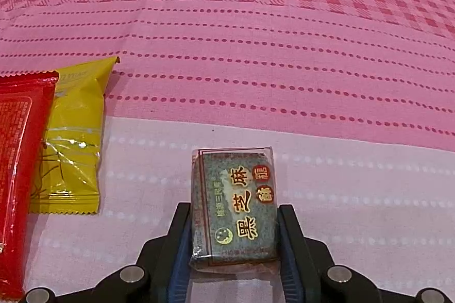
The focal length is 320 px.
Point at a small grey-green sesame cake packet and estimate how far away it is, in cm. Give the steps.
Pixel: (234, 185)
Opposite edges: (192, 211), (276, 209)
Size in pixels = √((276 - 192)² + (211 - 209)²) = 84 px
Actual size ≈ 2.9 cm
Depth = focal length · actual size / size in pixels = 320 · 2.9 / 84 = 11.0 cm
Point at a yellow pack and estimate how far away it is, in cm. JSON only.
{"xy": [65, 185], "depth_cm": 12.8}
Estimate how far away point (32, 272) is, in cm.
10.7
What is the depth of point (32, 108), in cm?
13.0
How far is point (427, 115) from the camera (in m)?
0.170
